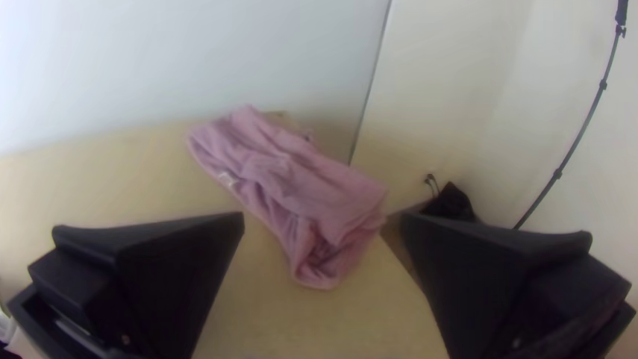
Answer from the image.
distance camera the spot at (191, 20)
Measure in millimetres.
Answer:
The camera is 394 millimetres from the spot at (191, 20).
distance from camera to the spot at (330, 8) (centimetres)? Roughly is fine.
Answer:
About 50 centimetres from the camera.
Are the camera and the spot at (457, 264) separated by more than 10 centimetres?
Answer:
no
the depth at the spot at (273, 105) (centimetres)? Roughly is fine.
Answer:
It's 62 centimetres away.
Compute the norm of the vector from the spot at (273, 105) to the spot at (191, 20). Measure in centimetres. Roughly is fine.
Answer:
Approximately 30 centimetres.
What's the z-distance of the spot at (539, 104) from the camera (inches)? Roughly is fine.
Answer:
Estimated at 35 inches.
